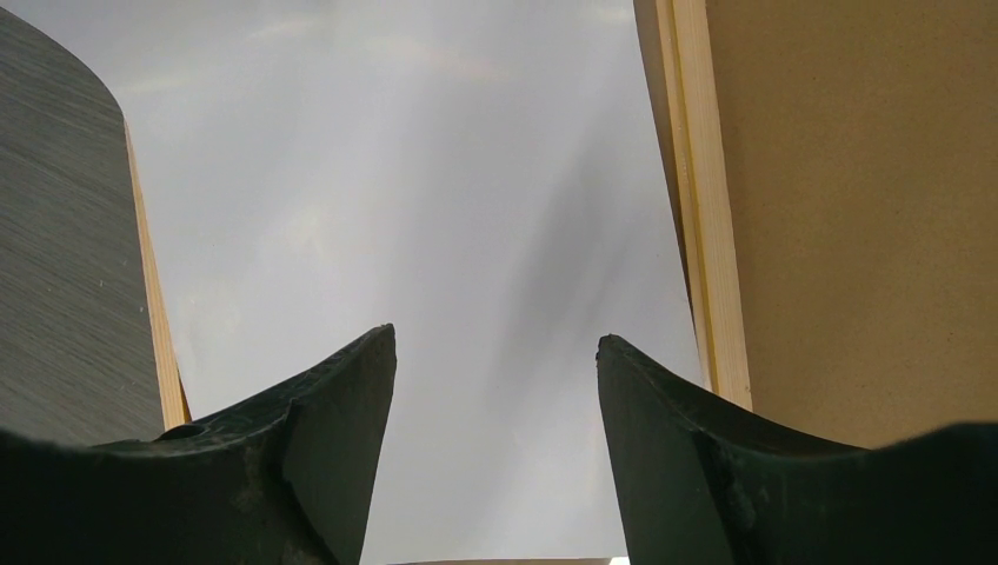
(1) Does the white sheet seen at (397, 150) lie closer than 30 cm to the tips of the claw?
Solution: Yes
